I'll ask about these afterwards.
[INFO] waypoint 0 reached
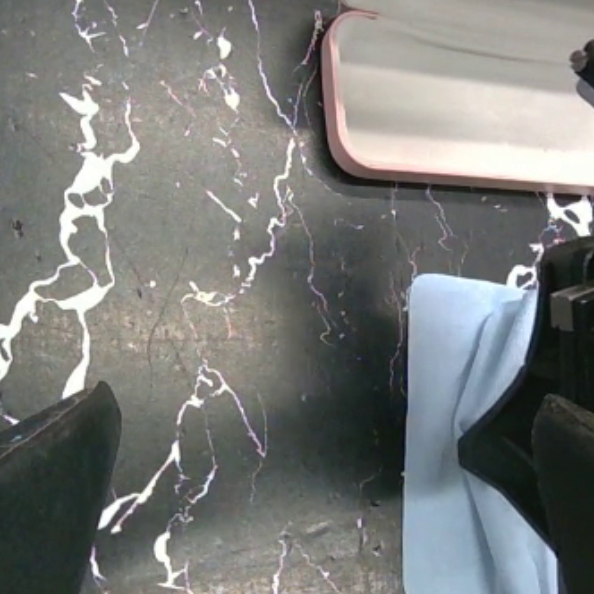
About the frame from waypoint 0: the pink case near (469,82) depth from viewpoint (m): 0.319
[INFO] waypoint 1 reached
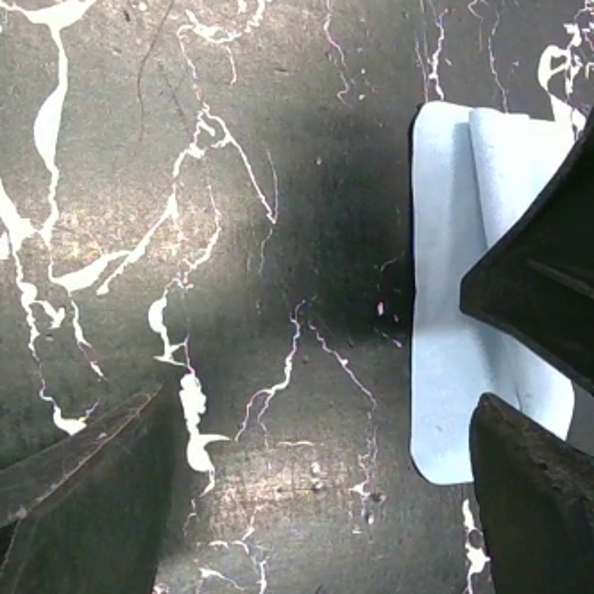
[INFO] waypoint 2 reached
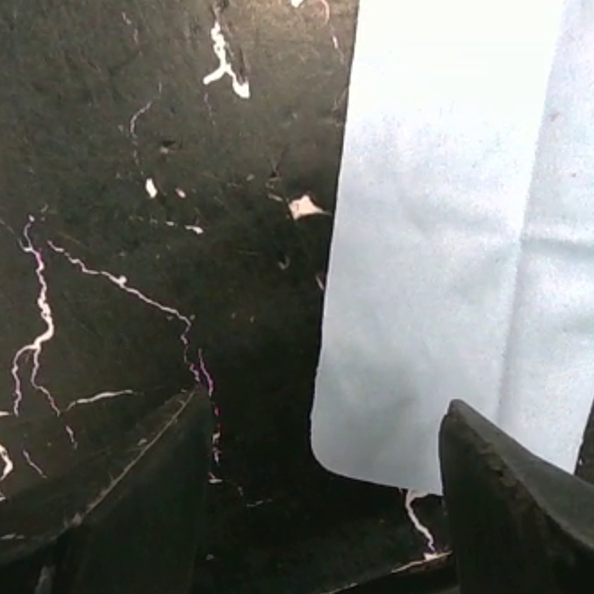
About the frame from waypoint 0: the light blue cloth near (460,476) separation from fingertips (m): 0.156
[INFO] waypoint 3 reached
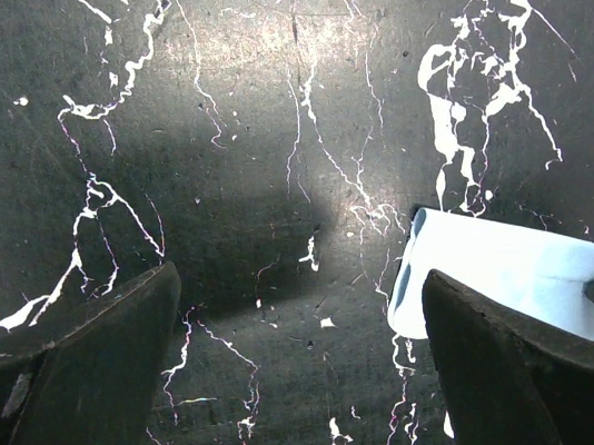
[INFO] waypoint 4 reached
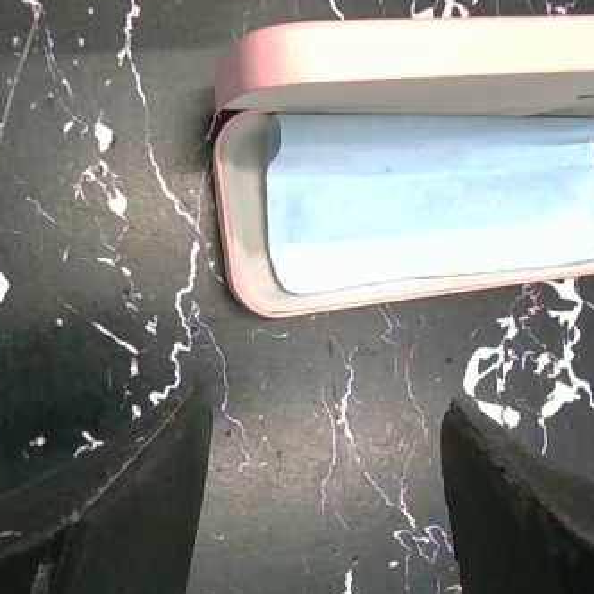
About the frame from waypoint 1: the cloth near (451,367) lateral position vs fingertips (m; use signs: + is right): 0.044
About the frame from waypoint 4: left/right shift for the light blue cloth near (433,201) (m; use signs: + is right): 0.039
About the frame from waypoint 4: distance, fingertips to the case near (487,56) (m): 0.097
